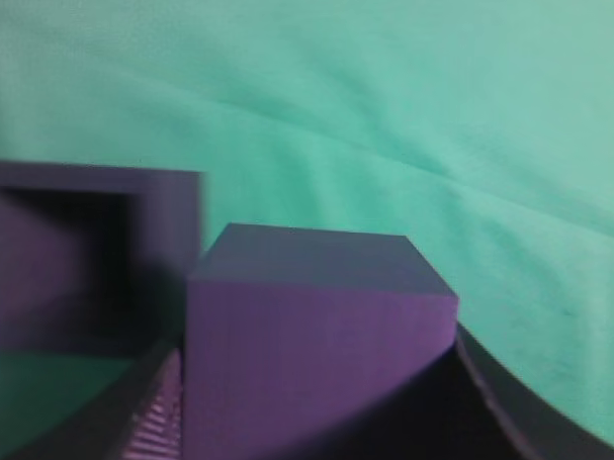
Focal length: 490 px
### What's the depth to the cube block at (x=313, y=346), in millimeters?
around 95 millimeters

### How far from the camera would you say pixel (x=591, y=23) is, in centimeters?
around 26.3 centimeters

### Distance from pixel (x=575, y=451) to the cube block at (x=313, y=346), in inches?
around 1.8 inches

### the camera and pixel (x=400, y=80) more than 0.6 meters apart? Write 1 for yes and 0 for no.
0

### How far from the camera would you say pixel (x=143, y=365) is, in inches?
around 3.7 inches

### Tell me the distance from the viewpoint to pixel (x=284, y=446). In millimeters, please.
around 100 millimeters

